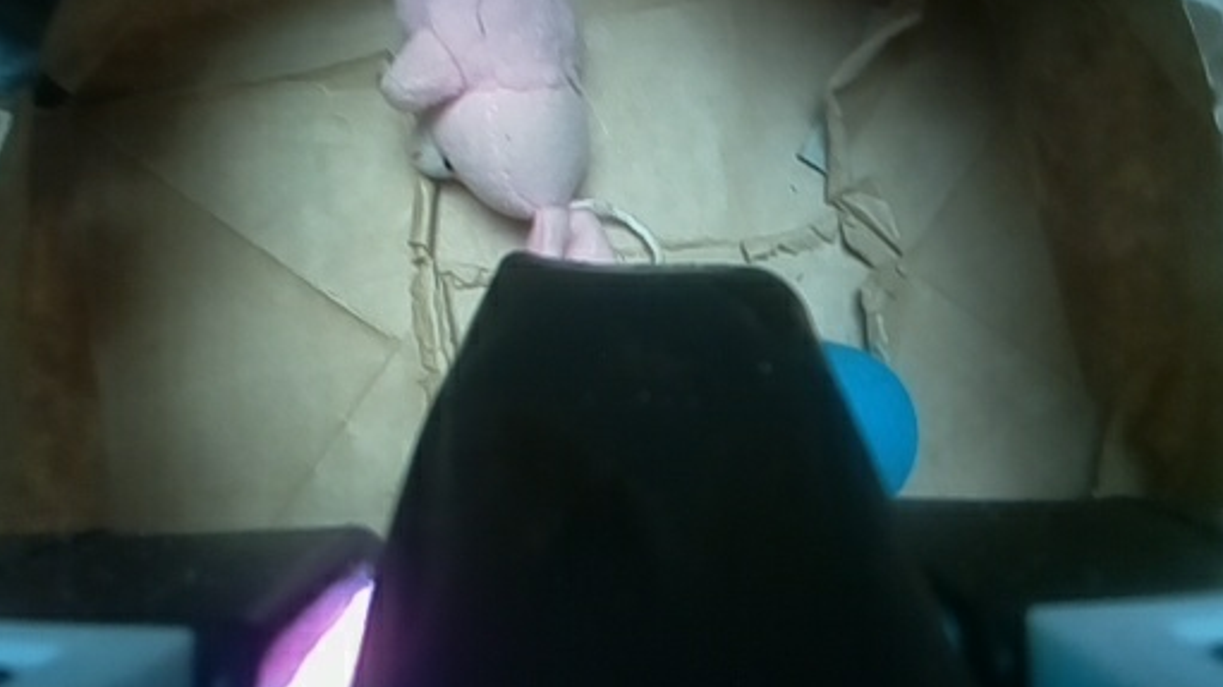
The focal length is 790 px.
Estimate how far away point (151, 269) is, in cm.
19.9
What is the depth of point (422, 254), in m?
0.199
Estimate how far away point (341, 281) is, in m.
0.200
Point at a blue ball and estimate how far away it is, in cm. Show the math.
Pixel: (877, 396)
Opposite edges: (853, 348), (911, 472)
Span in the image = sqrt((911 - 853)^2 + (472 - 348)^2) = 137 px
True span ≈ 3.0 cm
Distance = focal length * true span / span in the image = 790 * 3.0 / 137 = 17.3 cm
